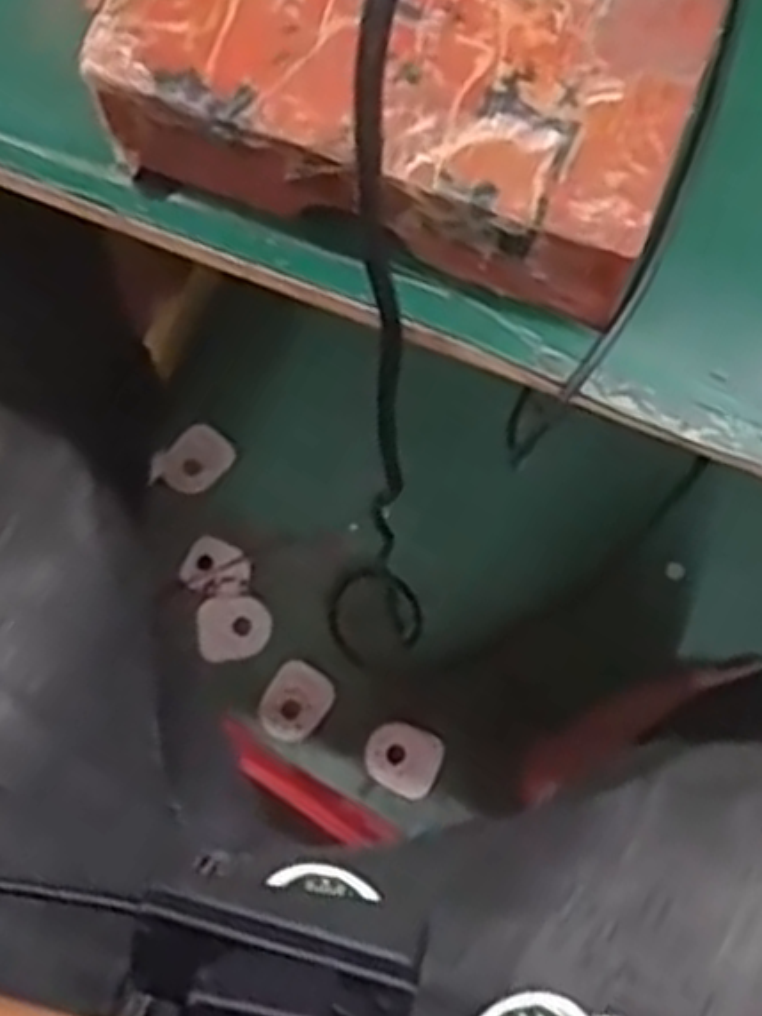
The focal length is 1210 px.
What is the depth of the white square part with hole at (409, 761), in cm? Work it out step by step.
Opposite edges: (365, 745), (439, 774)
Physical span ~ 6.3 cm
Apparent span = sqrt((439 - 365)**2 + (774 - 745)**2) = 79 px
Depth = focal length * physical span / apparent span = 1210 * 6.3 / 79 = 96.5 cm
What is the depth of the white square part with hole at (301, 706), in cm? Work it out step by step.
Opposite edges: (317, 668), (272, 739)
Physical span ~ 6.7 cm
Apparent span = sqrt((317 - 272)**2 + (739 - 668)**2) = 84 px
Depth = focal length * physical span / apparent span = 1210 * 6.7 / 84 = 96.5 cm
